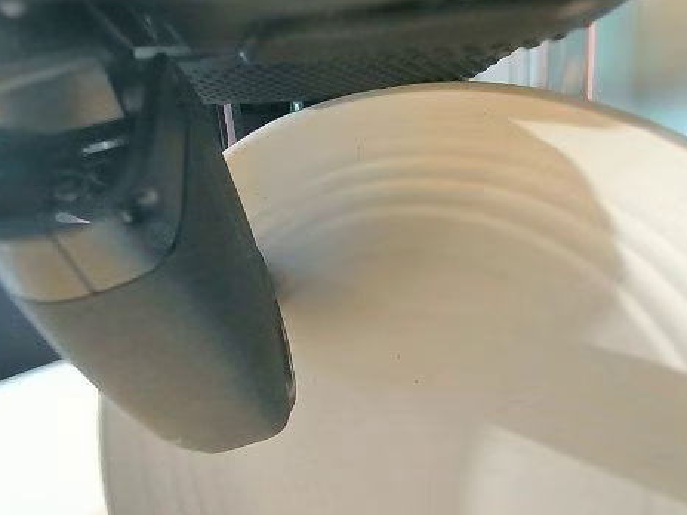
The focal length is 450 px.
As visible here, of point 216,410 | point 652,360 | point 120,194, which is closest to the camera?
point 120,194

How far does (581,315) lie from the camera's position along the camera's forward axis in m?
0.105

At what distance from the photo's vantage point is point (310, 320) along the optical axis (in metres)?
0.123

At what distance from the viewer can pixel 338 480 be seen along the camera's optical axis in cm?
12.9

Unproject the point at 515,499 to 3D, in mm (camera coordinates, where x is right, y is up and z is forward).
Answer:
(44, -62, 117)

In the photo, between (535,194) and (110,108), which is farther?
(535,194)

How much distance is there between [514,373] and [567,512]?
0.035 metres

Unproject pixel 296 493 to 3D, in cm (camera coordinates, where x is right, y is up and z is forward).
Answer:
(-1.4, -7.1, 13.1)

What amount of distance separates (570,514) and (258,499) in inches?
3.33

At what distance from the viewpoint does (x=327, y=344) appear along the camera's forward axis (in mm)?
124

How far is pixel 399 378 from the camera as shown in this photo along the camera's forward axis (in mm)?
123

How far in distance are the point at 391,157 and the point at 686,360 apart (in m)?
0.071

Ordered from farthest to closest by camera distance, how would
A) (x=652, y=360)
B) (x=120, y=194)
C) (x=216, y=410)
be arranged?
(x=652, y=360) > (x=216, y=410) > (x=120, y=194)

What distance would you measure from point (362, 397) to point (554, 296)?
0.055 m

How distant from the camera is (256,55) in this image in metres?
0.056

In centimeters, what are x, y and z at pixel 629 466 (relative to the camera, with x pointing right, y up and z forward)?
(6.3, -4.7, 10.5)

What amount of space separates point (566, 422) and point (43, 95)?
12.0cm

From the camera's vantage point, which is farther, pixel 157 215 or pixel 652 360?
pixel 652 360

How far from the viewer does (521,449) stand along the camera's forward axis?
0.116 meters

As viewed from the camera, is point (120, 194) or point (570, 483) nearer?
point (120, 194)

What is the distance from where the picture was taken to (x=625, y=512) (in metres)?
0.106

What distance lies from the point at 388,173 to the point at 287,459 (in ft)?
0.292

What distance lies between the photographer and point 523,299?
11.0cm
